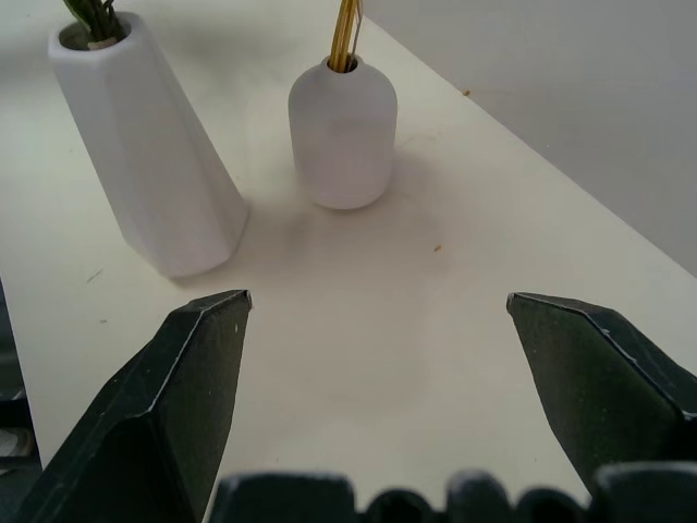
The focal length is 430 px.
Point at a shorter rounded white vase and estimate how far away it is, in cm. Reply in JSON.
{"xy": [342, 114], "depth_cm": 24.7}
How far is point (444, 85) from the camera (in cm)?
39.4
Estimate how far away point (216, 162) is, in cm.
24.8
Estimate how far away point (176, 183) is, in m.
0.225
